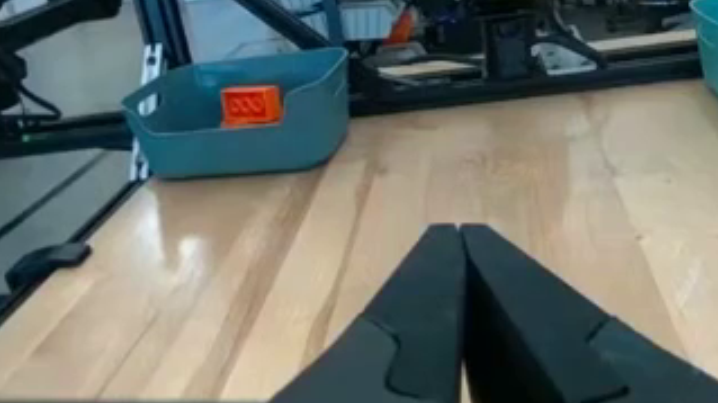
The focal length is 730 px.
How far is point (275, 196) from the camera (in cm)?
59.3
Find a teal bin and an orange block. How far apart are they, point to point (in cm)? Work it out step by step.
Teal bin: at (190, 147), depth ≈ 63.8 cm
Orange block: at (250, 102), depth ≈ 67.5 cm
Difference across the image ≈ 6.2 cm
Depth difference = 67.5 − 63.8 = 3.7 cm
Total distance = √(difference across the image² + depth difference²) = √(6.2² + 3.7²) = 7.2 cm
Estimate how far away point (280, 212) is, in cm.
56.3
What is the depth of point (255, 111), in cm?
67.3
